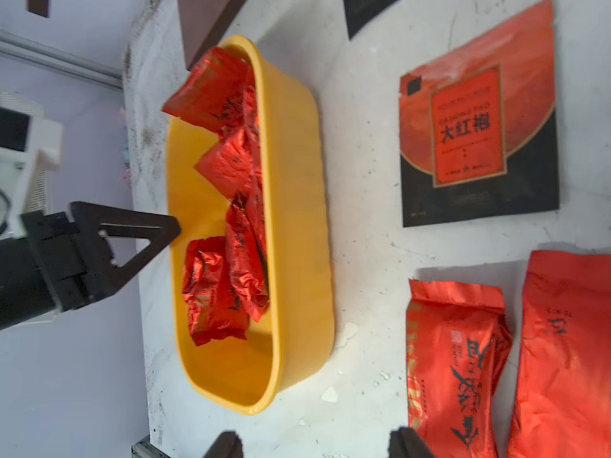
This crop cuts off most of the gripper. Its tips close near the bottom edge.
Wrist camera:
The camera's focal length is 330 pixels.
how do i move the hand so it points straight at the red emblem at 478,126, left/right and up/down
Reply in plain English. Answer: The planar move that aligns the end effector with the red emblem at 478,126 is 3.3 in to the right and 2.8 in up.
gripper pushed 7.8 in where it points... still short of the red emblem at 478,126? Answer: no
